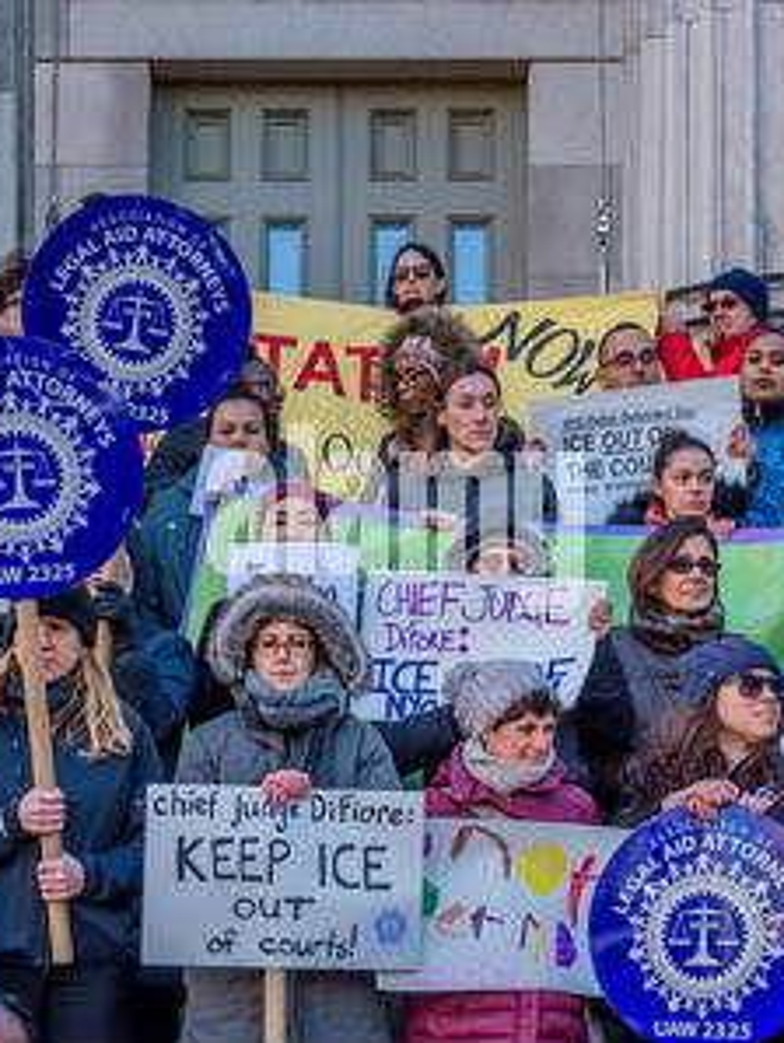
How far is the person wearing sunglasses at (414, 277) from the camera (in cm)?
1269.5
